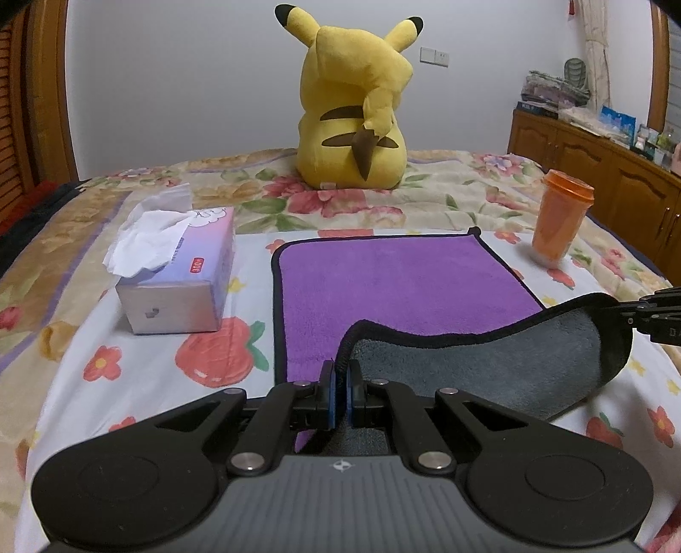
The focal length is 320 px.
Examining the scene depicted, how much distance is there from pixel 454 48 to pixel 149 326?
185.0cm

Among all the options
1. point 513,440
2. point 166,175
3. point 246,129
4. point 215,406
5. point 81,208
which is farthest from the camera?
point 246,129

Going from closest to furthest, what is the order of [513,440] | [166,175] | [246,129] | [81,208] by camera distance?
[513,440] < [81,208] < [166,175] < [246,129]

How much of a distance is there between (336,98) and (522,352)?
1.829 feet

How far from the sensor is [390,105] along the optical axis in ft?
1.685

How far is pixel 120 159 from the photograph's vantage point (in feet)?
4.104

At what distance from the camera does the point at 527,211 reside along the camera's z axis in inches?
24.75

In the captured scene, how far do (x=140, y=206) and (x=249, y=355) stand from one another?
0.191 m

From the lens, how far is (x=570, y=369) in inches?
7.63

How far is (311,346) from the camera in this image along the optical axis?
0.828ft

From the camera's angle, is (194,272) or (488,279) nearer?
(194,272)

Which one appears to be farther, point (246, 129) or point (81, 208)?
point (246, 129)

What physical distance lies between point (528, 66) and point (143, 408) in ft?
7.334

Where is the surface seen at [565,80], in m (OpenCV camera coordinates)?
(1.217, -1.174, 1.106)

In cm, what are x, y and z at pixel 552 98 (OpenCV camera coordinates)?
(115.5, -108.9, 121.8)

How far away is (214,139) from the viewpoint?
134.2cm

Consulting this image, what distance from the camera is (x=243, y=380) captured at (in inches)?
8.76

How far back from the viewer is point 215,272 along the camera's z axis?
248mm

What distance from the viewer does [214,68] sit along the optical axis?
1.118 metres

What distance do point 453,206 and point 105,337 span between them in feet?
1.983

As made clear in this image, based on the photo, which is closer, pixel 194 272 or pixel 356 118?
pixel 194 272

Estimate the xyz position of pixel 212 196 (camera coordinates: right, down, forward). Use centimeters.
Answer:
(-26.8, -19.7, 58.0)

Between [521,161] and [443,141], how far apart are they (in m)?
0.800
